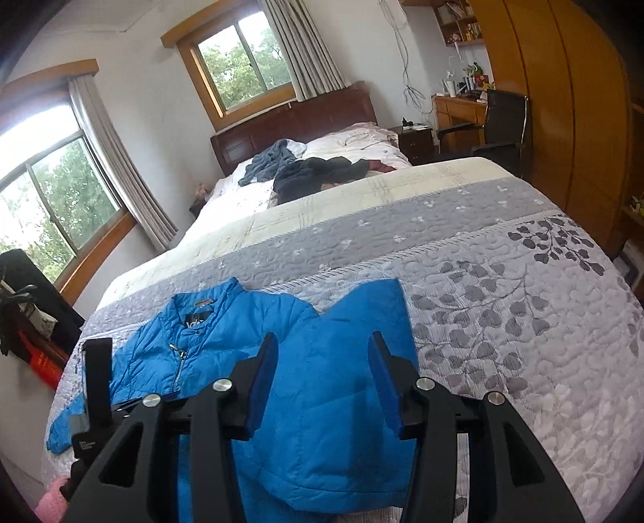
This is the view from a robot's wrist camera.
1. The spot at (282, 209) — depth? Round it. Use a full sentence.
The distance from the camera to the spot at (282, 209) is 25 in.
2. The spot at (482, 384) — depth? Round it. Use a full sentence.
The distance from the camera to the spot at (482, 384) is 7 in.
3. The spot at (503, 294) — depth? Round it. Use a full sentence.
The distance from the camera to the spot at (503, 294) is 9 in.
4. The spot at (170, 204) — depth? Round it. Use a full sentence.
The distance from the camera to the spot at (170, 204) is 89 in.
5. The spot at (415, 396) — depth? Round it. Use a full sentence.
The distance from the camera to the spot at (415, 396) is 3 in.
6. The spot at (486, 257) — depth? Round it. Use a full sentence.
The distance from the camera to the spot at (486, 257) is 11 in.
